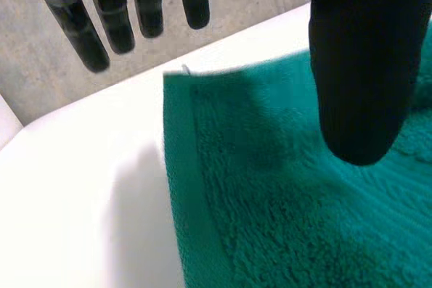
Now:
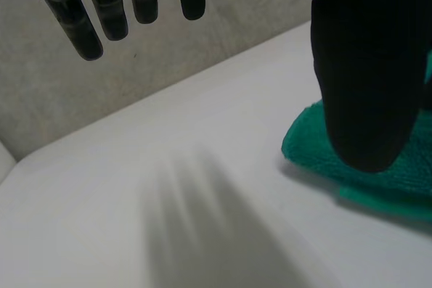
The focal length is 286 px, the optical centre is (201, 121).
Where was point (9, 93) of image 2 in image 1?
[17, 41]
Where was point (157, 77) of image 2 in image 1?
[195, 32]
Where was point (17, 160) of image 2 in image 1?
[23, 124]
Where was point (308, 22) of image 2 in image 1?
out of view
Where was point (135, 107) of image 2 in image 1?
[168, 67]
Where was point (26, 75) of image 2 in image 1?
[38, 19]
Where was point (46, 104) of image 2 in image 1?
[60, 58]
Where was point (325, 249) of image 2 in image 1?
out of view
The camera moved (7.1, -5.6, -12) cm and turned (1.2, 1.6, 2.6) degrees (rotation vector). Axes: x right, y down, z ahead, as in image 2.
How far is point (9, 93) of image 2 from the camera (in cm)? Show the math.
Match in image 1: (17, 41)
Lens distortion: small
With the camera's turn undone = (17, 41) rotated by (-1.2, -1.6, -2.6) degrees = (3, 55)
Disparity in y = 55 - 93 = -38 px
Pixels from centre = 55 - 121 = -66 px
Depth = (focal length * move down - pixels from centre * move ahead) / disparity = (286 * (-5.6) - (-66) * (-12)) / (-38) = (-1601.6 - 792) / (-38) = -2393.6 / (-38) = 63.0 cm
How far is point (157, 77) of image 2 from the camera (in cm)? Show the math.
Match in image 1: (195, 32)
Lens distortion: small
With the camera's turn undone = (195, 32) rotated by (-1.2, -1.6, -2.6) degrees = (183, 39)
Disparity in y = 39 - 77 = -38 px
Pixels from centre = 39 - 121 = -82 px
Depth = (focal length * move down - pixels from centre * move ahead) / disparity = (286 * (-5.6) - (-82) * (-12)) / (-38) = (-1601.6 - 984) / (-38) = -2585.6 / (-38) = 68.0 cm
